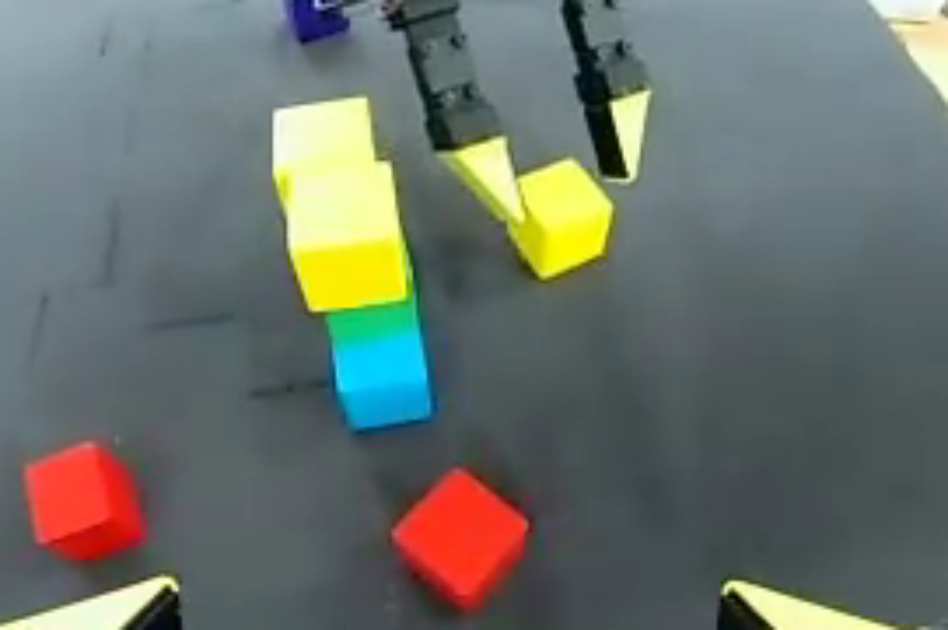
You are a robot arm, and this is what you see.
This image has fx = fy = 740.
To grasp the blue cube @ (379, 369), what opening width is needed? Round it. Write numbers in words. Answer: three centimetres
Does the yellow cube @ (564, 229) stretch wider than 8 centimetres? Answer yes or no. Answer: no
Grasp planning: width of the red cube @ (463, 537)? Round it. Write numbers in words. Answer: three centimetres
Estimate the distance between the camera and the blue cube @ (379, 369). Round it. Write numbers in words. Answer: twenty-four centimetres
